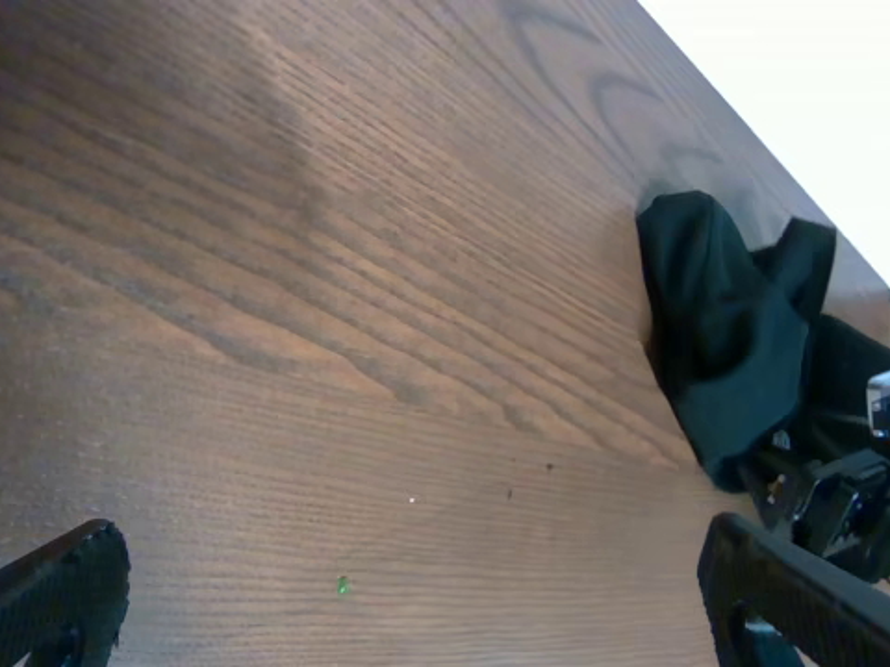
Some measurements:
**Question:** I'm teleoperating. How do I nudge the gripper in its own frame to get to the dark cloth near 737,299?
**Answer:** 25.0 cm right / 10.1 cm down / 34.3 cm forward

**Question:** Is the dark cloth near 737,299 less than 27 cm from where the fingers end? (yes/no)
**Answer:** no

